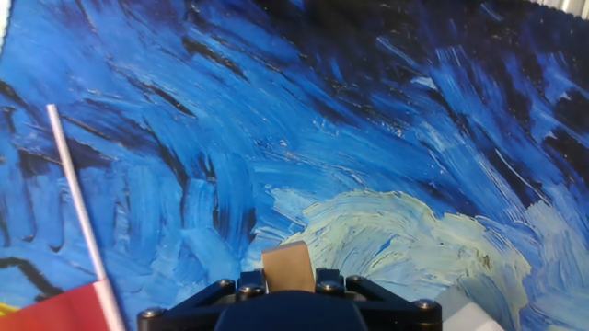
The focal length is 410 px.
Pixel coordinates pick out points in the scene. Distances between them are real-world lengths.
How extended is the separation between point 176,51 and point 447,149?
0.238 metres

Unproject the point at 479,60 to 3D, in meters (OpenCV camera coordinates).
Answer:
(0.150, -0.084, 0.344)

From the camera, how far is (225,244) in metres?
0.345

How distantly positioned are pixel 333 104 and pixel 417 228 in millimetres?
124

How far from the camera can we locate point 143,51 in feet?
1.123

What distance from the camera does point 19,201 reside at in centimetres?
34.4

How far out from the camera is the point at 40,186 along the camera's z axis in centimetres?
34.4

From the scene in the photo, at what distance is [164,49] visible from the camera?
34.2 centimetres

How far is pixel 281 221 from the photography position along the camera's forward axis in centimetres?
34.5

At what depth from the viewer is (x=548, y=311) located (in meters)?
0.348

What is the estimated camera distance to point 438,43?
34.3cm

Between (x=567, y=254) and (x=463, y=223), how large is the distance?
9.1 cm

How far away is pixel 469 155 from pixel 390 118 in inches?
2.86

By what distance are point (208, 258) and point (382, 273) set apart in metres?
0.145

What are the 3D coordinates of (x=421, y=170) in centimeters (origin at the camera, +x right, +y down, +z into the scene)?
(10.2, 0.7, 34.5)

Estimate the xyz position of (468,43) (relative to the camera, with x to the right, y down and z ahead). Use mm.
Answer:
(141, -97, 343)

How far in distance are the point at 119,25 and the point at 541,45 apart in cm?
34.7

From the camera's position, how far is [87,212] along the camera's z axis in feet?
1.134
